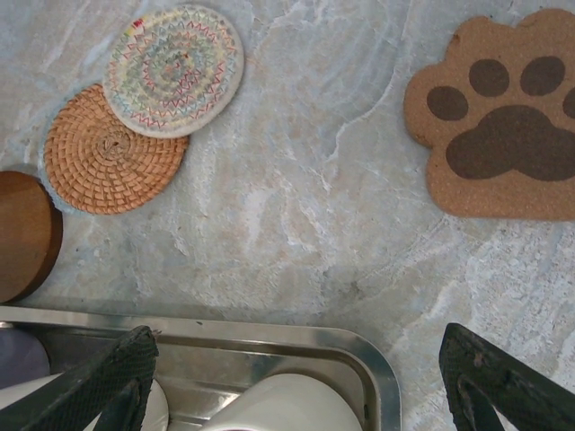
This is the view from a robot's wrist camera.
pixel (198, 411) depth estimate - 22.7 cm
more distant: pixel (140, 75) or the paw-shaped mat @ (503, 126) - pixel (140, 75)
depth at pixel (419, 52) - 21.9 cm
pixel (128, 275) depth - 25.6 cm
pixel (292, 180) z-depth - 23.1 cm
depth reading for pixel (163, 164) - 24.8 cm
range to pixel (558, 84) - 18.9 cm
